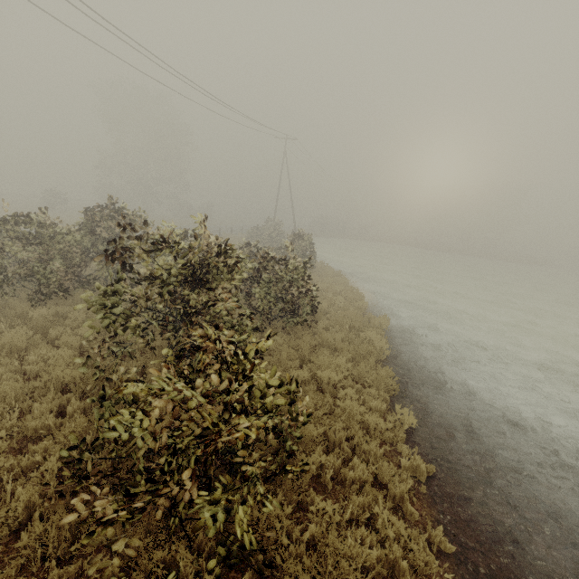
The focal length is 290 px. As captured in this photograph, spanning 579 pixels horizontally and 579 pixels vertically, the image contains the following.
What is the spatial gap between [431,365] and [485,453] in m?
3.71

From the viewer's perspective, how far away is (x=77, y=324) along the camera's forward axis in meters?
8.49

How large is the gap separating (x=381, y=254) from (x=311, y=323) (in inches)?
1278

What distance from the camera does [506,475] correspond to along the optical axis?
5.50 metres

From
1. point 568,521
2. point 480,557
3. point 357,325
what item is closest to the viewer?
point 480,557

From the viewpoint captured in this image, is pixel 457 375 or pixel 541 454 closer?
pixel 541 454

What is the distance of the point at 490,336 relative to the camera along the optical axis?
13164 millimetres

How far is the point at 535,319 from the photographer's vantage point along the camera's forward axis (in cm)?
1747

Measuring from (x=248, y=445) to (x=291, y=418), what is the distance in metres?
1.29

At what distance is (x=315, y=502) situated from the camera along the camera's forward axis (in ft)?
13.9

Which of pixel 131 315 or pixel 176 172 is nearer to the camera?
pixel 131 315

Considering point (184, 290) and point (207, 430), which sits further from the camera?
point (184, 290)

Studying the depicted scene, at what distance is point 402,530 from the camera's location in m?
3.80

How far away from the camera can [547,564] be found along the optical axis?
4.07 m

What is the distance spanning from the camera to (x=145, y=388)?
349 cm

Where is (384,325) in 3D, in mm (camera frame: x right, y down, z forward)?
(3632, 1360, 11016)

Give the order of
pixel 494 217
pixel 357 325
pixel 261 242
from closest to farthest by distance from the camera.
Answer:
pixel 357 325 → pixel 261 242 → pixel 494 217
